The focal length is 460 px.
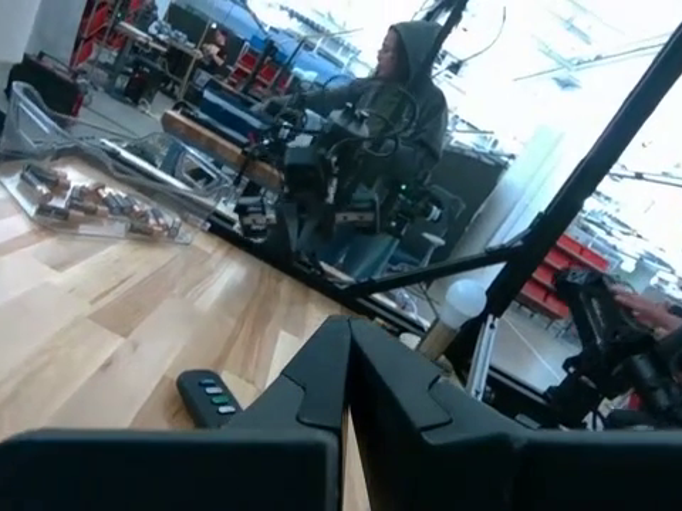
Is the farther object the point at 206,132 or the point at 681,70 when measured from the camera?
the point at 206,132

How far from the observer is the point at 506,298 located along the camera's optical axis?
2.587ft

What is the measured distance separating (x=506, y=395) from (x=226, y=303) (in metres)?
0.558

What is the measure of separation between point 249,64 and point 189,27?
737 mm

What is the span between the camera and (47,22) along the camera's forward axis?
12.622 feet

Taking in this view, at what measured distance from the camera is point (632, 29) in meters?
4.409

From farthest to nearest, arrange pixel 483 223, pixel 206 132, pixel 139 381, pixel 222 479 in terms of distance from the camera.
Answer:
pixel 483 223 > pixel 206 132 > pixel 139 381 > pixel 222 479

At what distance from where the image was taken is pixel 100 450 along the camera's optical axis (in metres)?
0.033

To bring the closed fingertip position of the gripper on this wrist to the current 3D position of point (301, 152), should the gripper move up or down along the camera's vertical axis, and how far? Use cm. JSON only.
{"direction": "up", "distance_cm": 14.9}

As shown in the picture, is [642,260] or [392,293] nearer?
[392,293]

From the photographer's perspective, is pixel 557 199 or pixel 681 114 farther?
pixel 681 114

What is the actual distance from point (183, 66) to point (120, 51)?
0.637m

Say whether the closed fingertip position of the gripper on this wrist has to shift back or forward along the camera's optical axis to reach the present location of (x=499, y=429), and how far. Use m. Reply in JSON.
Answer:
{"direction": "back", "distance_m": 0.052}

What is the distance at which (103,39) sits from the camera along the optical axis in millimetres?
4396

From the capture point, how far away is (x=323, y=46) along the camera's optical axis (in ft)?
14.732

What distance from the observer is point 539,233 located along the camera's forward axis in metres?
0.759

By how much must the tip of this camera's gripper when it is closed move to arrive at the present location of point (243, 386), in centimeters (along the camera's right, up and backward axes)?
(-9.4, -10.3, -31.4)

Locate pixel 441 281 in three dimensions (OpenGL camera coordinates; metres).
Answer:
(0.180, -0.048, -0.849)

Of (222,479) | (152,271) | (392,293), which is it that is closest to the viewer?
(222,479)

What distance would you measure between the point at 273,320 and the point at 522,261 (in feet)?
1.411

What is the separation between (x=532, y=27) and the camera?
15.588ft

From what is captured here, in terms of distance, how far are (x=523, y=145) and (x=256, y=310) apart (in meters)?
4.874

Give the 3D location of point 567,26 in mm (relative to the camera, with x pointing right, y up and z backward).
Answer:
(2230, 2266, -4682)

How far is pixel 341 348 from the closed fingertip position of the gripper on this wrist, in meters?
0.024

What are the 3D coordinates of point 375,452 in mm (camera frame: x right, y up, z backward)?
(6, -34, -80)

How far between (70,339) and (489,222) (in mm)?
4911

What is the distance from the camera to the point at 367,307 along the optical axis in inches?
31.23
